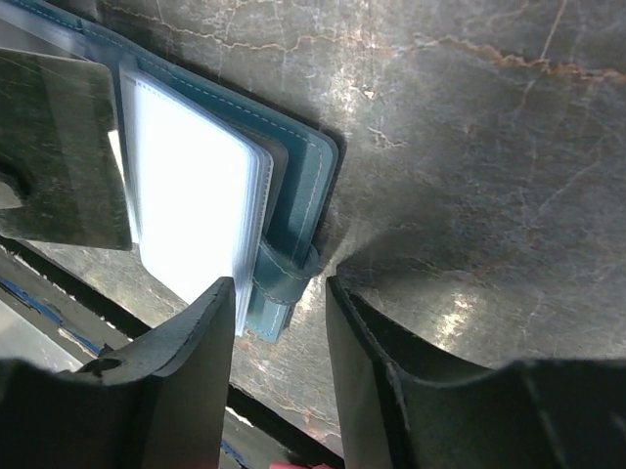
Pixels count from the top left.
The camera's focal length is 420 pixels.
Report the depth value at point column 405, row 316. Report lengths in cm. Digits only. 14
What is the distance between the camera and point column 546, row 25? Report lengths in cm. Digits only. 8
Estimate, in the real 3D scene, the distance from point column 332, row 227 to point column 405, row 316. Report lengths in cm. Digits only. 4
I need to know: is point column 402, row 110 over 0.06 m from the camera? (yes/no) Yes
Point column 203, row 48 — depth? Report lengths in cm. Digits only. 12
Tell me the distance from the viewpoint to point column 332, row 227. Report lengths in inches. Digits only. 5
